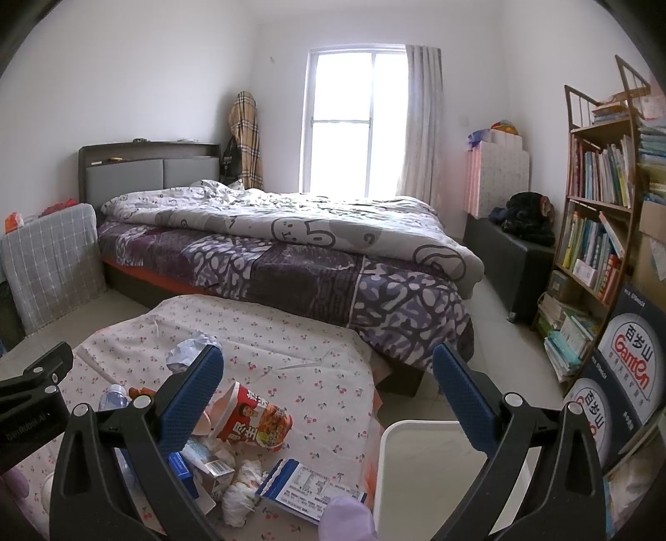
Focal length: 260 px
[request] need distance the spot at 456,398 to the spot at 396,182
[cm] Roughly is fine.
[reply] 259 centimetres or so.
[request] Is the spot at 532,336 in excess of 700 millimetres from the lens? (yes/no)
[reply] Yes
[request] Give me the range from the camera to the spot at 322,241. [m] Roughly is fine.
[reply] 0.72 metres, roughly.
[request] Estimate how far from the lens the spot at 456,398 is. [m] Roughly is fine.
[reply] Around 0.08 metres.
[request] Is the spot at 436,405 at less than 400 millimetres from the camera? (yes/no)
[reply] No
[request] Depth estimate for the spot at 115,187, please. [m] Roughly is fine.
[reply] It's 1.25 metres away.
